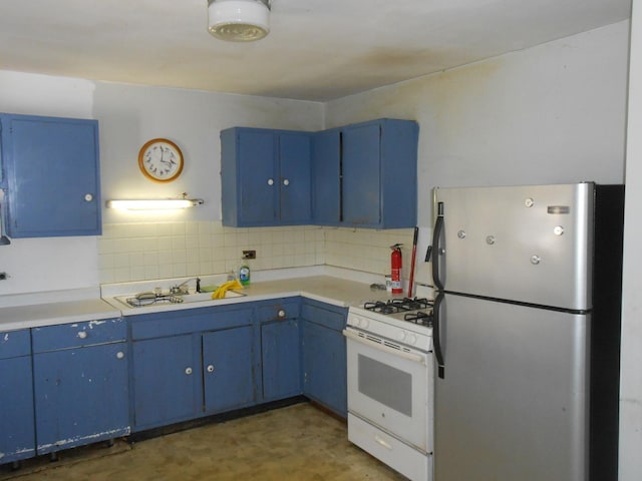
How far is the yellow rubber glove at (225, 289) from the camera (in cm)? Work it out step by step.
Endpoints: (211, 297), (242, 285)
True size: about 26.3 cm
Size in pixels = sqrt((242 - 211)^2 + (297 - 285)^2) = 33 px
Focal length: about 560 px
Depth = focal length * true size / size in pixels = 560 * 26.3 / 33 = 446.3 cm
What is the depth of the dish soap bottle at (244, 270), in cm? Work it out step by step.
Endpoints: (244, 258), (244, 285)
True size: about 22.7 cm
Size in pixels = 285 - 258 = 27 px
Depth = focal length * true size / size in pixels = 560 * 22.7 / 27 = 470.8 cm
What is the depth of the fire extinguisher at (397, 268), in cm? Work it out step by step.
Endpoints: (396, 244), (396, 294)
True size: about 38.0 cm
Size in pixels = 294 - 244 = 50 px
Depth = focal length * true size / size in pixels = 560 * 38.0 / 50 = 425.6 cm
